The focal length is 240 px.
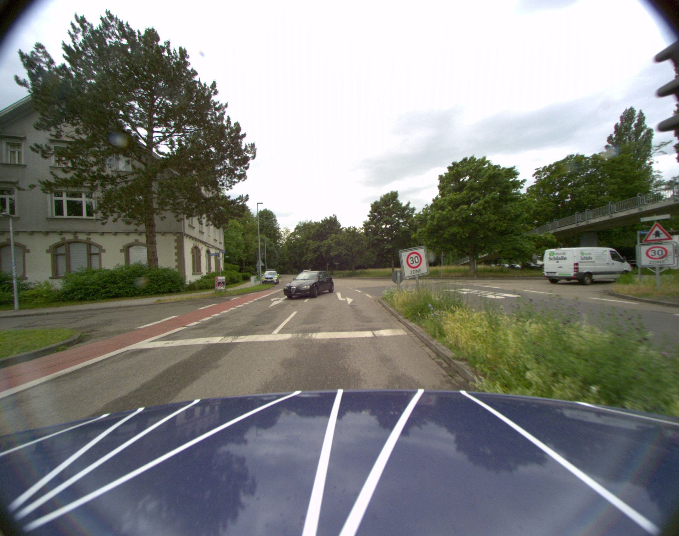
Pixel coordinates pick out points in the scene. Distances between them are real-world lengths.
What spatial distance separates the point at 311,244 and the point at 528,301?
164 ft

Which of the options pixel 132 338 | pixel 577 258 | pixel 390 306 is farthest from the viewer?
pixel 577 258

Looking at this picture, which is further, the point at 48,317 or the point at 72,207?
the point at 72,207

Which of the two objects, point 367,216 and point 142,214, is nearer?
point 142,214

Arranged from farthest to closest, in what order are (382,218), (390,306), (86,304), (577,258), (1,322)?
(382,218)
(577,258)
(86,304)
(1,322)
(390,306)

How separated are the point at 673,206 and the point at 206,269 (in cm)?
3901

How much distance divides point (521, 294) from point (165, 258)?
24118 mm

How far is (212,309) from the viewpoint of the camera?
1096 centimetres

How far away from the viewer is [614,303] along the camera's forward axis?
30.8 ft

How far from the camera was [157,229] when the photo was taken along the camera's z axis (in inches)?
728

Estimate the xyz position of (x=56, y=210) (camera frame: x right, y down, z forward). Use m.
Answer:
(-20.34, -4.31, 17.03)

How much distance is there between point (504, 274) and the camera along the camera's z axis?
26782 millimetres

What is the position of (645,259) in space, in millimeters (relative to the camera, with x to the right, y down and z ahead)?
(12240, -436, 9565)

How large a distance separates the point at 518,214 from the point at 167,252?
31.3 meters

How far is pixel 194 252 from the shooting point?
21.7 metres

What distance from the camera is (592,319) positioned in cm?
690

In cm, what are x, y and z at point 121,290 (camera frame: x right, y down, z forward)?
(-1307, 119, 1420)

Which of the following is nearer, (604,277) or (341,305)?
(341,305)

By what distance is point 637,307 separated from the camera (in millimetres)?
8518

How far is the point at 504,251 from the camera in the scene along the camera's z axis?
82.3ft

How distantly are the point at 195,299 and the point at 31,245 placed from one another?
1331 cm

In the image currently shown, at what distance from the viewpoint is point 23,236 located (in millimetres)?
16462

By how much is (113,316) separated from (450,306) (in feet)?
44.6
